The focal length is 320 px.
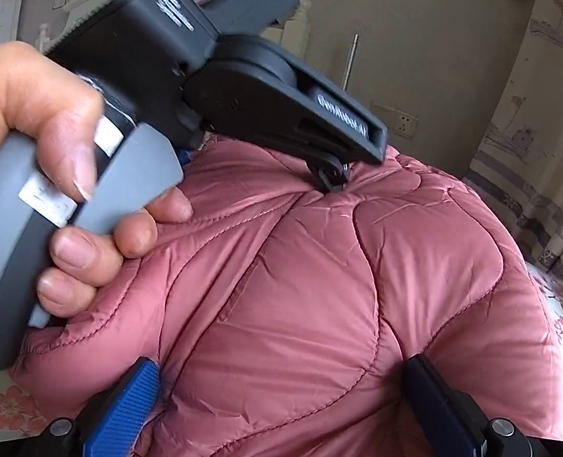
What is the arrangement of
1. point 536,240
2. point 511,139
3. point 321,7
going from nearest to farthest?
point 536,240, point 511,139, point 321,7

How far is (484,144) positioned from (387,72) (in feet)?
1.485

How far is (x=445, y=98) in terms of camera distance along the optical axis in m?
1.020

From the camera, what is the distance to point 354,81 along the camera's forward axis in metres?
1.105

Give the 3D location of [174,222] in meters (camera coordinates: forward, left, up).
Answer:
(0.117, 0.040, 0.003)

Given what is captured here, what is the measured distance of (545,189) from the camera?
1.922 feet

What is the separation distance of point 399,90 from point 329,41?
31.9 centimetres

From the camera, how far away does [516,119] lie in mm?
713

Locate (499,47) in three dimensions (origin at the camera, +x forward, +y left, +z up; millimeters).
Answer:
(844, -795, 717)

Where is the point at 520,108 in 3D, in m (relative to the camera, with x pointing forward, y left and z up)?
(0.694, -0.690, 0.385)

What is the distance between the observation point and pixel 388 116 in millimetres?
1119

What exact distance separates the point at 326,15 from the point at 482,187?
82.9 cm

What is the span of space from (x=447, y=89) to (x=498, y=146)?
361 millimetres

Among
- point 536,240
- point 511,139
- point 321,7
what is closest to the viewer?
point 536,240

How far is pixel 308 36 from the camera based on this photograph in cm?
106.8

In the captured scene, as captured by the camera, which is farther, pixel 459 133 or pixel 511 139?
pixel 459 133

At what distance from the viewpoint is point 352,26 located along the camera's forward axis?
39.81 inches

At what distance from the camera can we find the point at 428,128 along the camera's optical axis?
1.089m

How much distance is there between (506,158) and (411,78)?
1.569 ft

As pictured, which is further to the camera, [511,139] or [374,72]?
[374,72]

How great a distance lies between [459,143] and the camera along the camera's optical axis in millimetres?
1068

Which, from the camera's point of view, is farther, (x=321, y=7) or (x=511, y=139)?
(x=321, y=7)

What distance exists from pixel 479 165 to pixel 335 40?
2.249 feet
